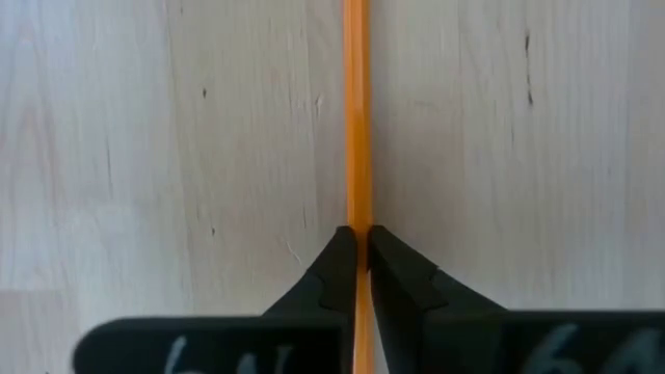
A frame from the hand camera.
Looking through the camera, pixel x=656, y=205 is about 97mm away.
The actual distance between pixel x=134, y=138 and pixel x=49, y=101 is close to 33mm.
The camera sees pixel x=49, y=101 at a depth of 114mm.
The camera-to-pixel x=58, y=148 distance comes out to 115mm.
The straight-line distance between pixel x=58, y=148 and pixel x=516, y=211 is 153mm.
